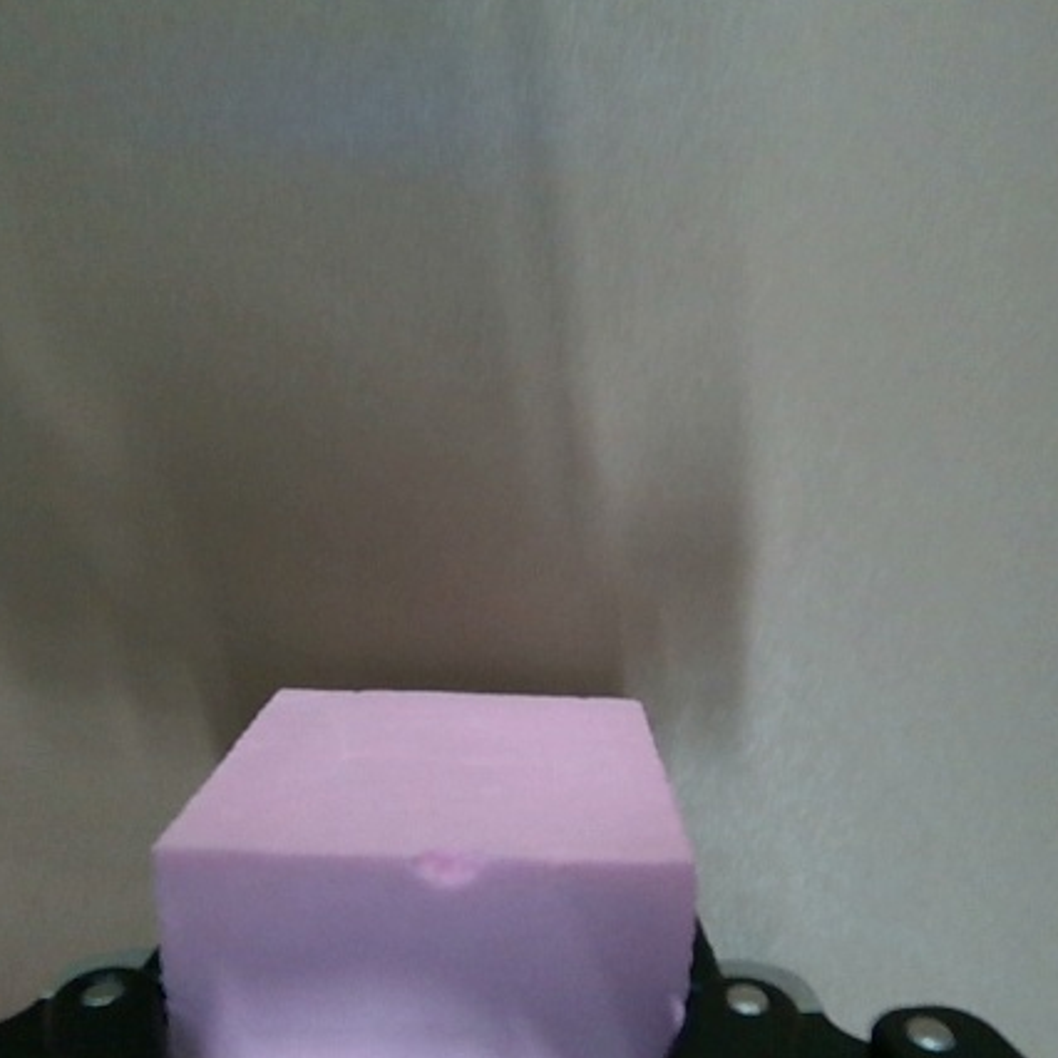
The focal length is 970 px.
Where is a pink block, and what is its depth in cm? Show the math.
Position in the image: (430, 895)
Endpoints: (162, 923), (691, 923)
Span in the image = 691 - 162 = 529 px
Real span ≈ 6.1 cm
Distance = focal length · real span / span in the image = 970 · 6.1 / 529 = 11.2 cm
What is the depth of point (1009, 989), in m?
0.185
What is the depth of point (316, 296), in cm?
15.8
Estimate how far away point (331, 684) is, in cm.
17.5
